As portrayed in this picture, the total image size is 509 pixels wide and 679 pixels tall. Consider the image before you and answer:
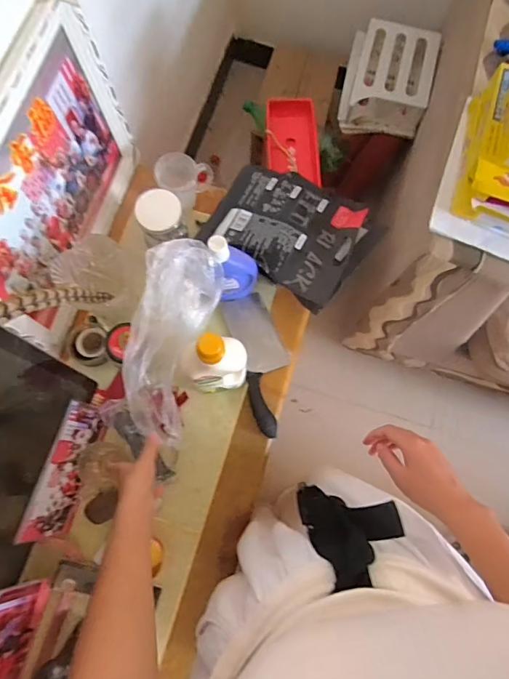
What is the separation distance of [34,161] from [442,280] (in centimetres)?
69.6

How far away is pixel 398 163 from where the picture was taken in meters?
1.236

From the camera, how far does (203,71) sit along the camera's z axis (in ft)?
4.380

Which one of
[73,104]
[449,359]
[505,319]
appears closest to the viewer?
[73,104]

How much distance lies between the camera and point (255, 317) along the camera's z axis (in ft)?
2.963

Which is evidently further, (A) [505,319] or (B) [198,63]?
(B) [198,63]

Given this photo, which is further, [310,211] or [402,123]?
[402,123]

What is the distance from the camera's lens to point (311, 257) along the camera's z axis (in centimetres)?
84.4

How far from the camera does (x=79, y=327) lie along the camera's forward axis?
2.787 ft

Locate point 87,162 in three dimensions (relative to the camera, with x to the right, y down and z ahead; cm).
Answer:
(-30.1, -32.0, 80.9)

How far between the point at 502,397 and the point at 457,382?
0.392 feet

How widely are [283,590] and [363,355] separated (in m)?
0.953

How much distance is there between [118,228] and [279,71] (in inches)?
33.29

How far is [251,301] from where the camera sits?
2.978 feet

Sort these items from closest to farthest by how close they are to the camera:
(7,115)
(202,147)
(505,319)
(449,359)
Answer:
(7,115) < (505,319) < (449,359) < (202,147)

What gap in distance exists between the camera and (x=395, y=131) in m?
1.153

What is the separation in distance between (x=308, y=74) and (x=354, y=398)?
1.009 m

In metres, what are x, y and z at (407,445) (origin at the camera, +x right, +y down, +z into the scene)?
(0.164, 0.114, 0.481)

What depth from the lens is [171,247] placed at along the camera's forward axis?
27.14 inches

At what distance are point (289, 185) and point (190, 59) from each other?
0.590 metres

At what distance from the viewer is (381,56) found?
3.724ft

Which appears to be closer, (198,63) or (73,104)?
(73,104)

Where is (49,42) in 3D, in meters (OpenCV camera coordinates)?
(-0.288, -0.418, 0.631)
